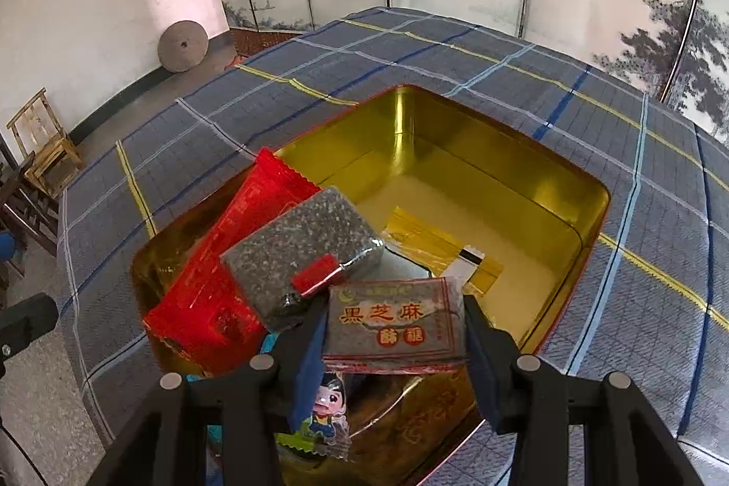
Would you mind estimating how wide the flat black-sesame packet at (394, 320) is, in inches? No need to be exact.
2 inches
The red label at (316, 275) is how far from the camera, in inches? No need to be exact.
4 inches
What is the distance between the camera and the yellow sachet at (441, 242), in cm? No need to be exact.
17 centimetres
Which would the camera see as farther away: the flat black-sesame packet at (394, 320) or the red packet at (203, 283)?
The red packet
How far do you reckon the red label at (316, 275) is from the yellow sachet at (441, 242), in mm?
80 millimetres
